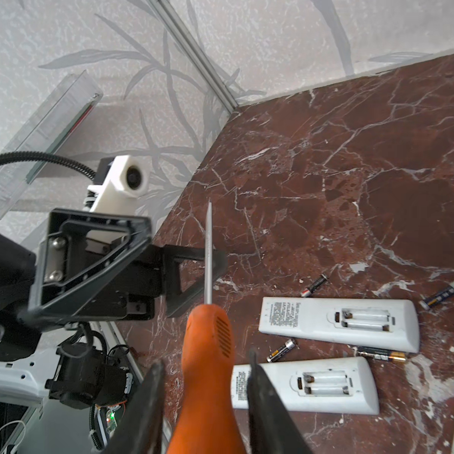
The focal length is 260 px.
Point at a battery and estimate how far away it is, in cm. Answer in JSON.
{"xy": [289, 345], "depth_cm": 34.2}
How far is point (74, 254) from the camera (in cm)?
16.9
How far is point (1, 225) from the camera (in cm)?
62.5
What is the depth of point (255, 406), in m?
0.075
